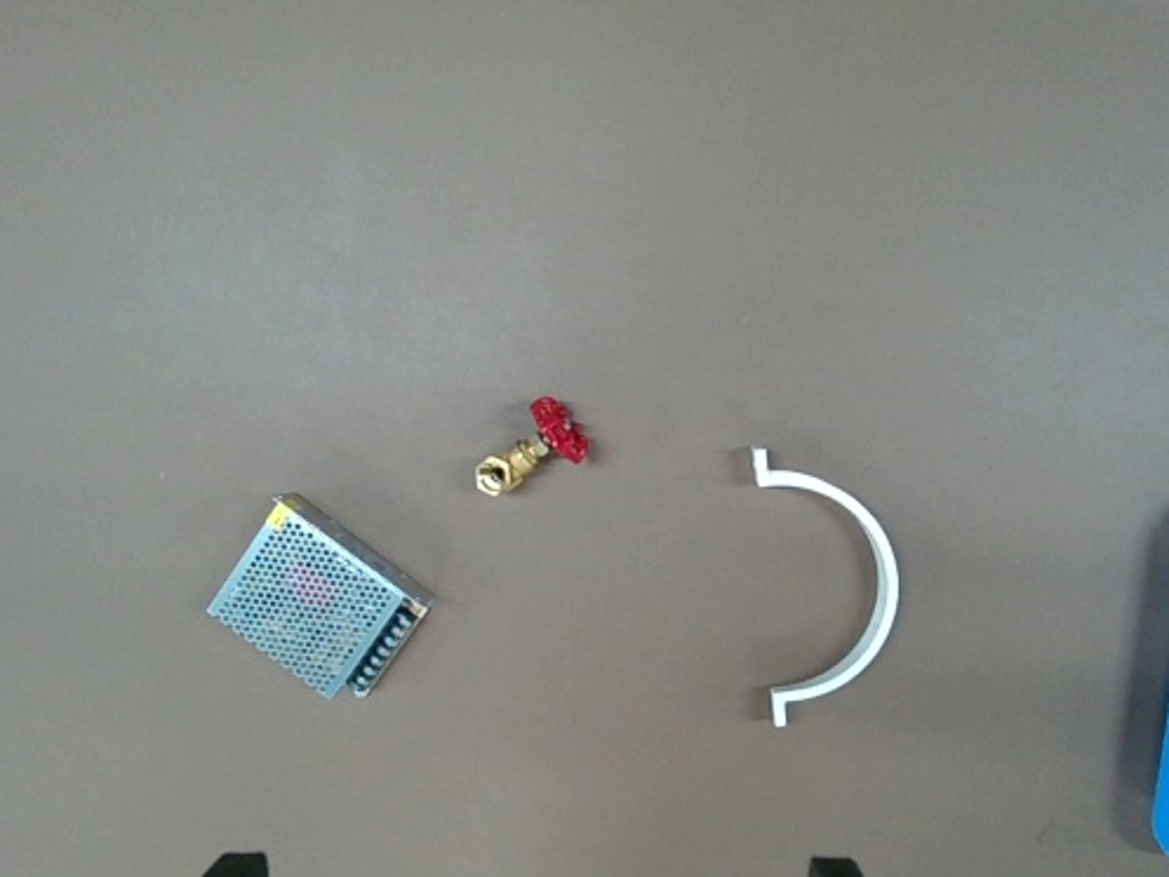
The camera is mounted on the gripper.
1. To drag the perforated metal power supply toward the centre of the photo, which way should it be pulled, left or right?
Right
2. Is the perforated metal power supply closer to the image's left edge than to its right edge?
Yes
